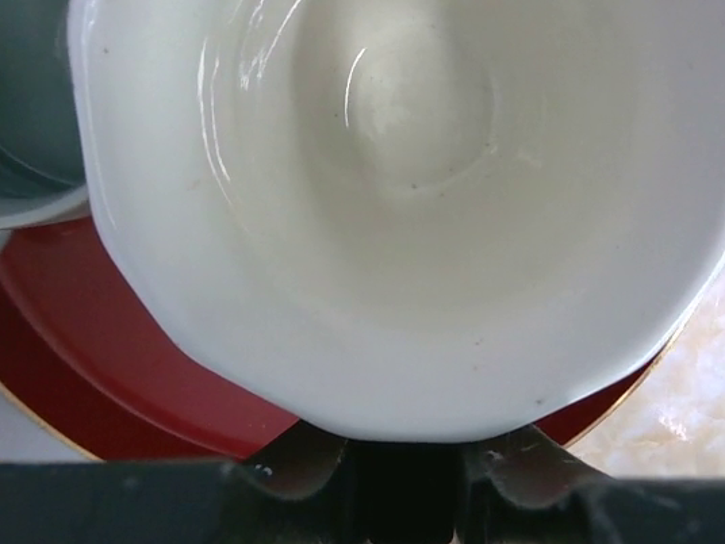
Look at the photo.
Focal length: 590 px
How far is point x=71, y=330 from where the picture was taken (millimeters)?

243 mm

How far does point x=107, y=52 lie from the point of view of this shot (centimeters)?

7.5 cm

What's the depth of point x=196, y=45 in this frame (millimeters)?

82 mm

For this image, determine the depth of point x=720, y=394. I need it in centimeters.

26.7 cm

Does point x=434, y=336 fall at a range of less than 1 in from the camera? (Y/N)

N

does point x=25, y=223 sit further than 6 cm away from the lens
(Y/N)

Y

